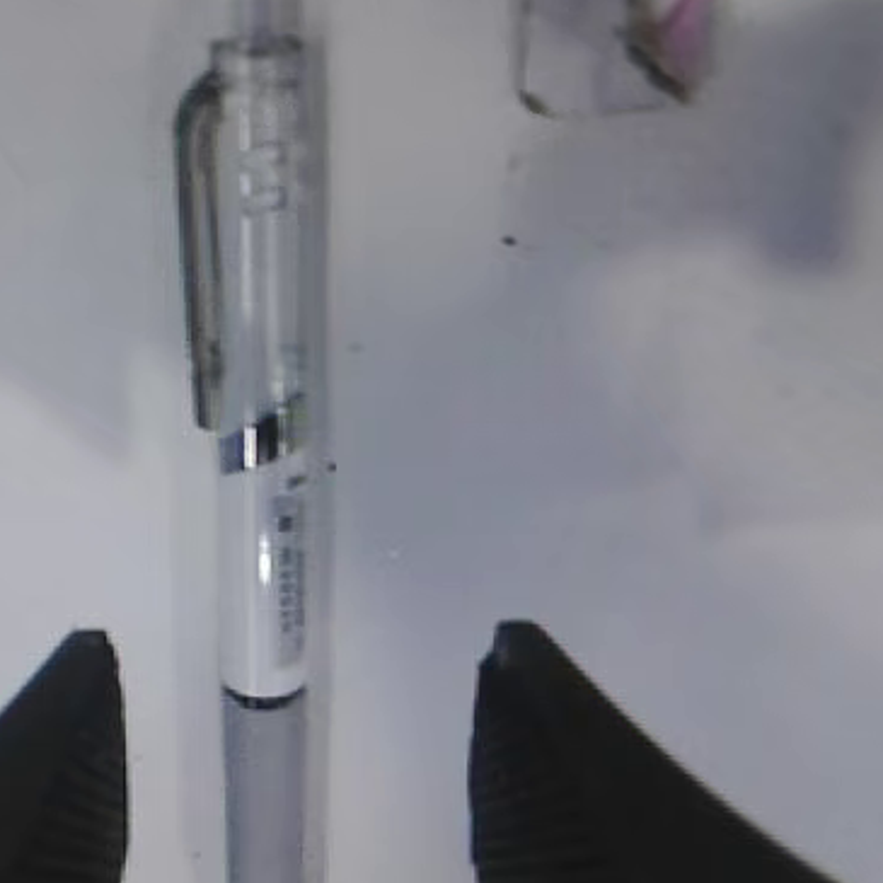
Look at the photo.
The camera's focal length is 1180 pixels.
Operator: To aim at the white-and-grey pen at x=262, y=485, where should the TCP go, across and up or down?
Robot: 3 millimetres to the left, 3 millimetres up.
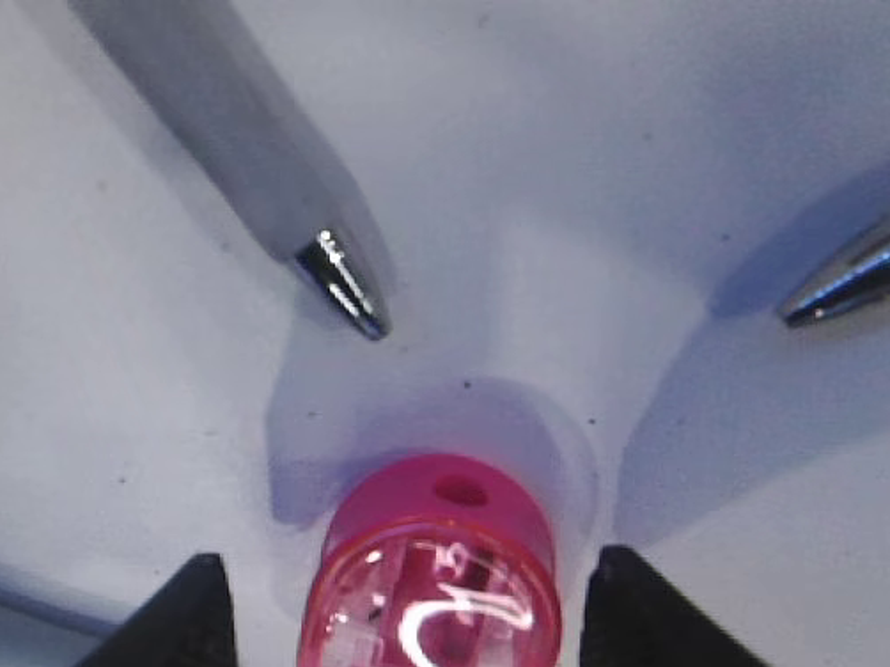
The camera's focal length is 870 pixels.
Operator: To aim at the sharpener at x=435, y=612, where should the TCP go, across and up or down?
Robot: 4 millimetres to the right, 4 millimetres down.
